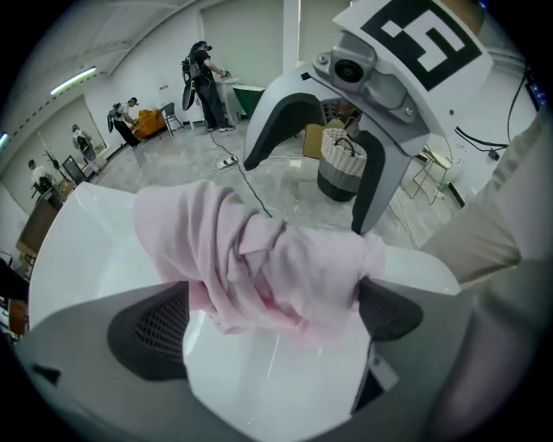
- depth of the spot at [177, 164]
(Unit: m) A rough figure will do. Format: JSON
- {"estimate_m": 1.30}
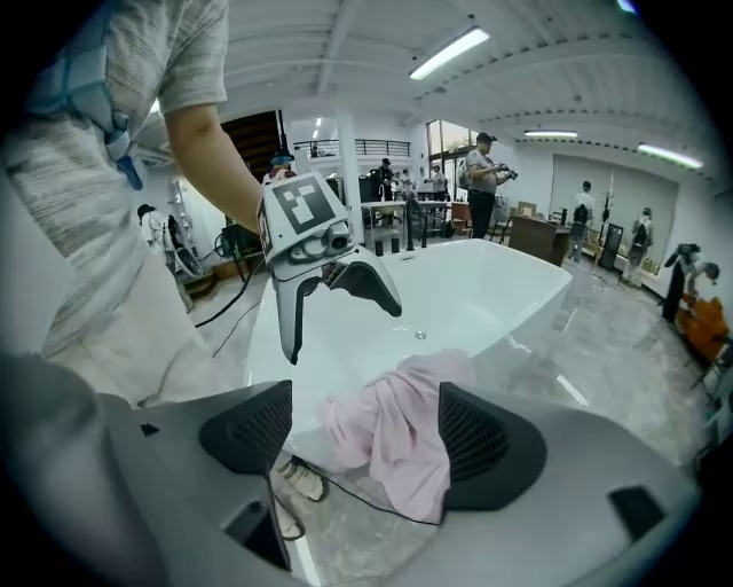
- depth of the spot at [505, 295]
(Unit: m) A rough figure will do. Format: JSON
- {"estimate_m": 1.00}
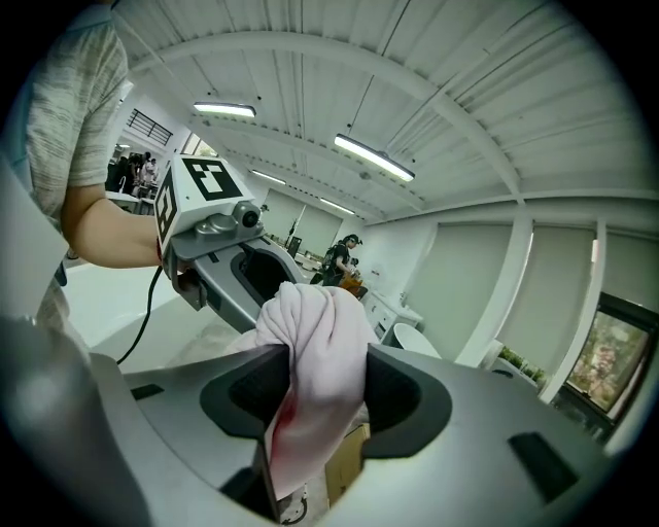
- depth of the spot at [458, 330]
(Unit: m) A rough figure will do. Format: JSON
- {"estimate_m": 1.56}
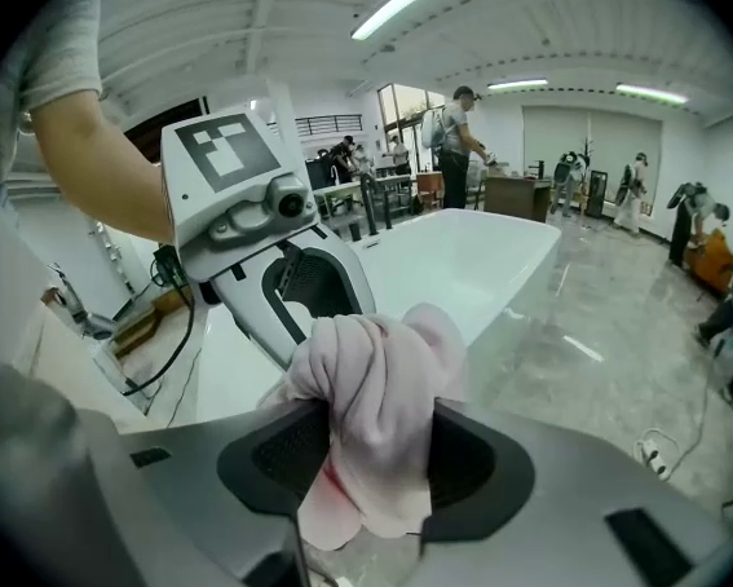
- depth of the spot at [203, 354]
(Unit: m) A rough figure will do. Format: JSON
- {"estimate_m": 0.42}
